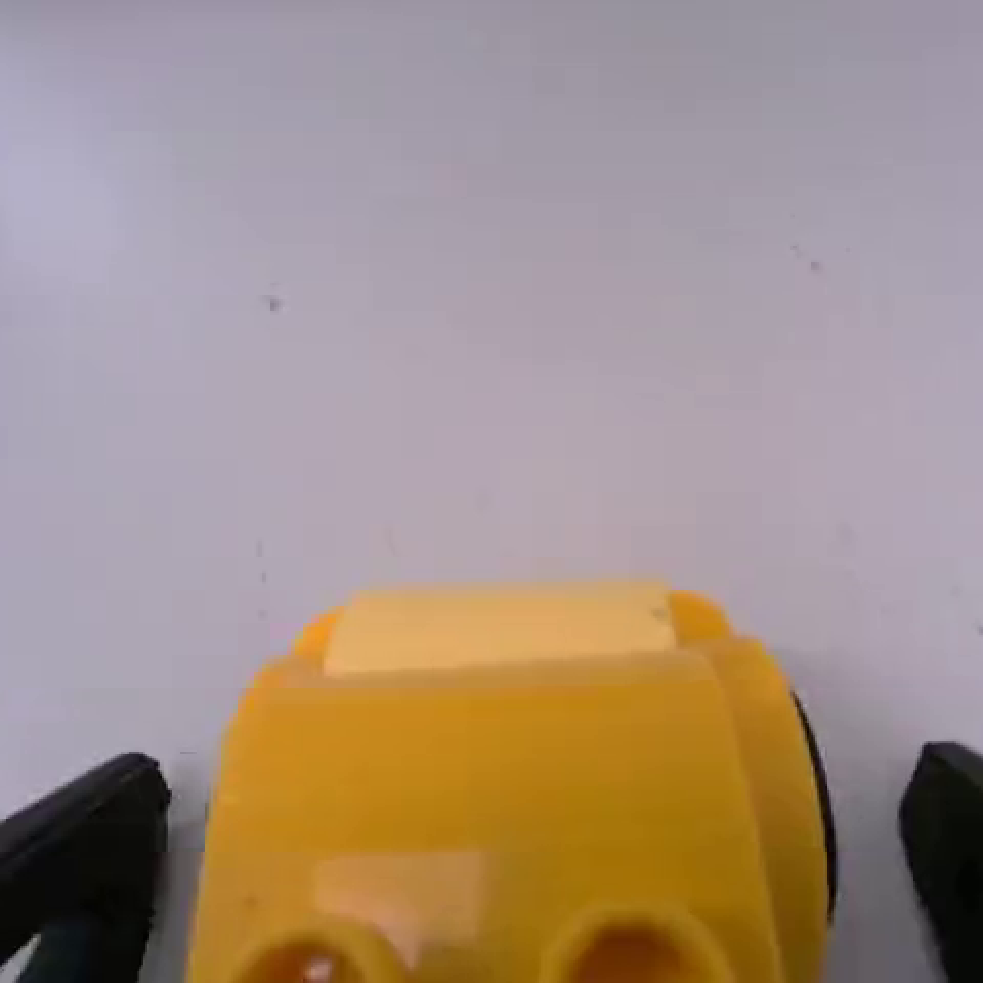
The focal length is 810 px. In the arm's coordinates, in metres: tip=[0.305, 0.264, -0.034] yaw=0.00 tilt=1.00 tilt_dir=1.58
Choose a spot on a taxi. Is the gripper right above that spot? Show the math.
Taxi: pixel (492, 789)
Going straight down, the gripper lands at: (540, 795)
Error right in the picture ≈ -0.003 m
Error up in the picture ≈ -0.006 m
Picture right, in the arm's axes = (cos(yaw), sin(yaw)) = (cos(0.00), sin(0.00)) = (1.000, 0.000)
Picture up, in the arm's axes = (-sin(yaw), cos(yaw)) = (0.000, 1.000)
Move = error right × picture right + error up × picture up = -0.003 × (1.000, 0.000) + (-0.006) × (0.000, 1.000) = (-0.003, -0.006) m
Target = tip + move = (0.305, 0.264) + (-0.003, -0.006) = (0.302, 0.258) m
Length of the move = √((-0.003)² + (-0.006)²) = 0.007 m
Lined up (within 0.02 m)? 0.007 < 0.02, so yes
